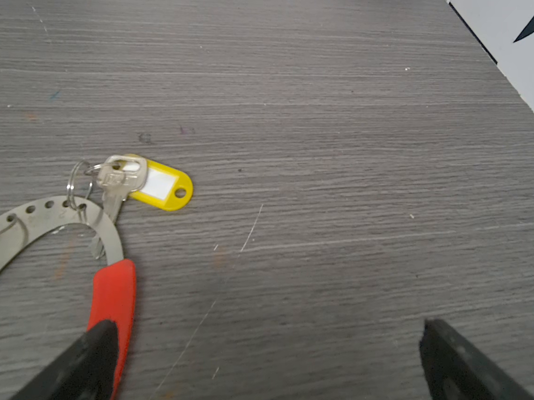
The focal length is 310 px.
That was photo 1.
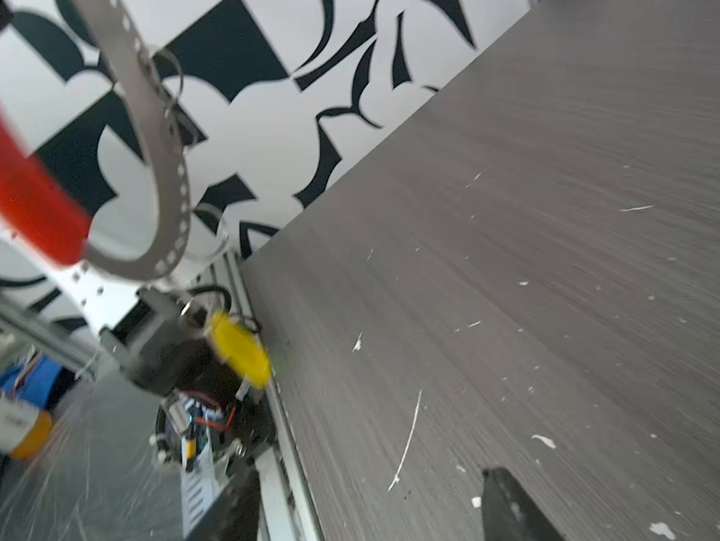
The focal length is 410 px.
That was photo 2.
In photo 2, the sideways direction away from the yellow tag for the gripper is right.
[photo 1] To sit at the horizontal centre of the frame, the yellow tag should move right.
